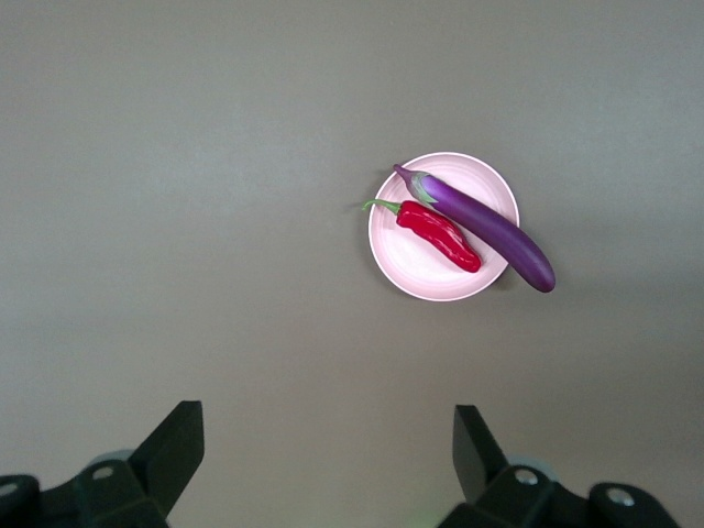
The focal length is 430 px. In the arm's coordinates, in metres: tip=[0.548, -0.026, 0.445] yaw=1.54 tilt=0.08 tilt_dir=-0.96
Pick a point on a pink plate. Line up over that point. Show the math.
Pink plate: pixel (407, 259)
Where the gripper would land: (368, 269)
Gap right in the picture ≈ 0.055 m
Gap up in the picture ≈ 0.017 m
Picture right, in the arm's axes = (cos(yaw), sin(yaw)) = (cos(1.54), sin(1.54)) = (0.031, 1.000)
Picture up, in the arm's axes = (-sin(yaw), cos(yaw)) = (-1.000, 0.031)
Move = gap right × picture right + gap up × picture up = 0.055 × (0.031, 1.000) + 0.017 × (-1.000, 0.031) = (-0.015, 0.056) m
New position = tip + move = (0.548, -0.026) + (-0.015, 0.056) = (0.533, 0.030) m
Distance to move = √((-0.015)² + 0.056²) = 0.058 m
Lined up to begin with (within 0.02 m)? 0.058 ≥ 0.02, so no
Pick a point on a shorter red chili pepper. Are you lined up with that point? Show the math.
Shorter red chili pepper: pixel (429, 224)
Where the gripper would land: (368, 269)
Gap right in the picture ≈ 0.081 m
Gap up in the picture ≈ 0.065 m
Picture right, in the arm's axes = (cos(yaw), sin(yaw)) = (cos(1.54), sin(1.54)) = (0.031, 1.000)
Picture up, in the arm's axes = (-sin(yaw), cos(yaw)) = (-1.000, 0.031)
Move = gap right × picture right + gap up × picture up = 0.081 × (0.031, 1.000) + 0.065 × (-1.000, 0.031) = (-0.062, 0.083) m
New position = tip + move = (0.548, -0.026) + (-0.062, 0.083) = (0.486, 0.057) m
Distance to move = √((-0.062)² + 0.083²) = 0.104 m
Lined up (within 0.02 m)? 0.104 ≥ 0.02, so no
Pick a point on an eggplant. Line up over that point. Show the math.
Eggplant: pixel (429, 189)
Where the gripper would land: (368, 269)
Gap right in the picture ≈ 0.080 m
Gap up in the picture ≈ 0.109 m
Picture right, in the arm's axes = (cos(yaw), sin(yaw)) = (cos(1.54), sin(1.54)) = (0.031, 1.000)
Picture up, in the arm's axes = (-sin(yaw), cos(yaw)) = (-1.000, 0.031)
Move = gap right × picture right + gap up × picture up = 0.080 × (0.031, 1.000) + 0.109 × (-1.000, 0.031) = (-0.107, 0.083) m
New position = tip + move = (0.548, -0.026) + (-0.107, 0.083) = (0.441, 0.057) m
Distance to move = √((-0.107)² + 0.083²) = 0.135 m
Lined up to begin with (within 0.02 m)? 0.135 ≥ 0.02, so no
